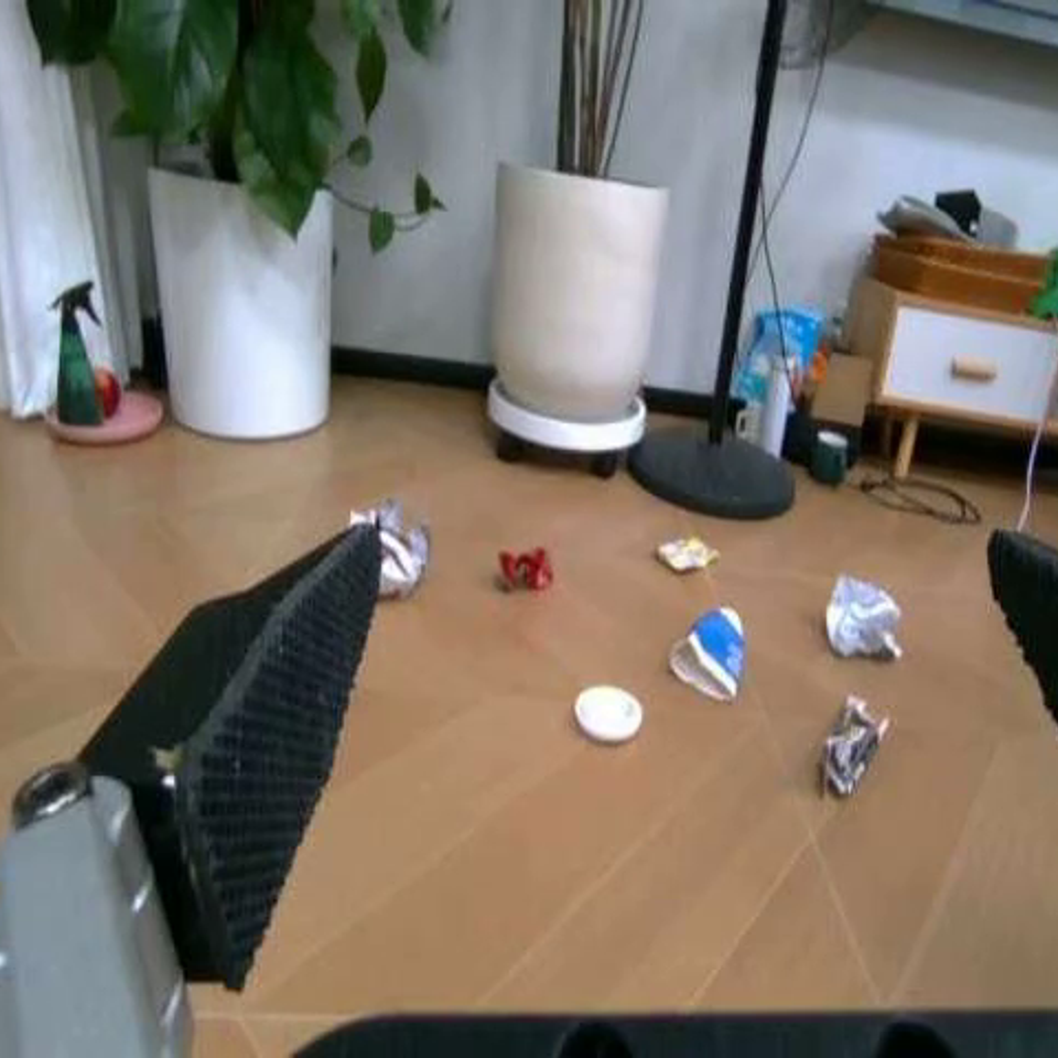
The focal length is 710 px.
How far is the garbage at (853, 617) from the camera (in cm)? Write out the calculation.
True size ~ 11.9 cm
Edges: (827, 617), (898, 617)
Apparent size = 898 - 827 = 71 px
Distance = focal length * true size / apparent size = 710 * 11.9 / 71 = 119.0 cm
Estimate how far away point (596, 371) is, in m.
1.589
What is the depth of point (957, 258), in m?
1.823
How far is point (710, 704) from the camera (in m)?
1.059
